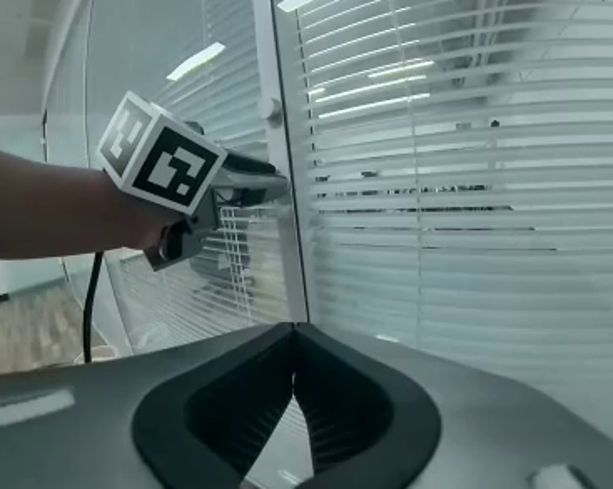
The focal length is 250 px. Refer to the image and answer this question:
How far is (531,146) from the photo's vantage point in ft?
0.629

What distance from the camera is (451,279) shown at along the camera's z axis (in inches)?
10.25

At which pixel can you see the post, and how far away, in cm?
(279, 122), 30.3 cm

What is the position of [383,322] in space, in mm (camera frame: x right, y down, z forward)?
(97, 101, 314)

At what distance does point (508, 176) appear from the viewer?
212mm

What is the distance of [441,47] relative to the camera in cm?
20.1

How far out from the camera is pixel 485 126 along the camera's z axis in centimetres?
21.1

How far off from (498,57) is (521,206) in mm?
155

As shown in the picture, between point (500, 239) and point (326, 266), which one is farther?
point (326, 266)

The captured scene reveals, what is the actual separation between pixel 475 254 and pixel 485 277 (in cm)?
2.9

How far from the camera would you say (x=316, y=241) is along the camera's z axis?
32.5cm

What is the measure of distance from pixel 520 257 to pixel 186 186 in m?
0.328

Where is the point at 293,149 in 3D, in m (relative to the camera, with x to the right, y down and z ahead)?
(-0.017, -0.122, 0.309)

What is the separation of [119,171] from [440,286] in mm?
329

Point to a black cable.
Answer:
[87, 307]

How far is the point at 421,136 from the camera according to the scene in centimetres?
24.3

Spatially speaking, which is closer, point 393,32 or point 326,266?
point 393,32

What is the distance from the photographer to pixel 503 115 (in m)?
0.198

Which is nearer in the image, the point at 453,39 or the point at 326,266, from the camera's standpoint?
the point at 453,39
